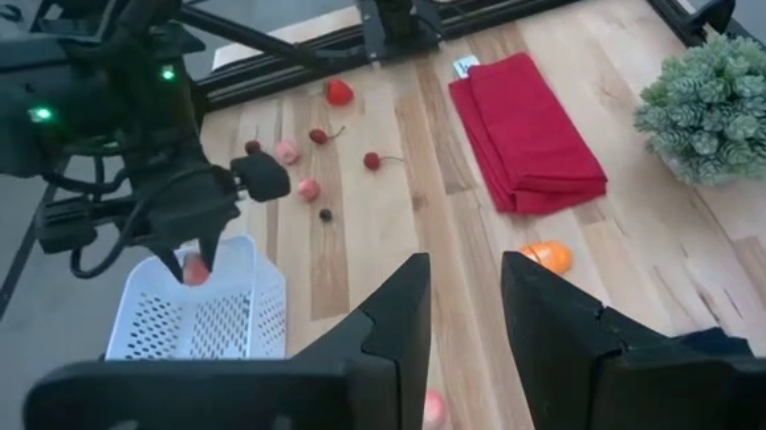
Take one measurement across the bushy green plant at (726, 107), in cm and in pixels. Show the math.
Physical size ≈ 12.9 cm
Endpoints: (715, 34), (738, 175)
Size in the image = √((738 - 715)² + (175 - 34)²) = 143 px
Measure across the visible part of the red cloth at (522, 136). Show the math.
Physical size ≈ 12.5 cm
Endpoints: (476, 156), (568, 118)
Size in the image = √((568 - 476)² + (156 - 118)²) = 100 px
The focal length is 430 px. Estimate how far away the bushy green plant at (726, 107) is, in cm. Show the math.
Distance = focal length · physical size / size in the image = 430 · 12.9 / 143 = 38.8 cm
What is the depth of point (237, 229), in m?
0.571
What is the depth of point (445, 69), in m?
0.658
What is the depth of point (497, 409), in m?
0.389
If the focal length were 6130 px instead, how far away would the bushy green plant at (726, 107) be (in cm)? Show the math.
Distance = focal length · physical size / size in the image = 6130 · 12.9 / 143 = 553.0 cm
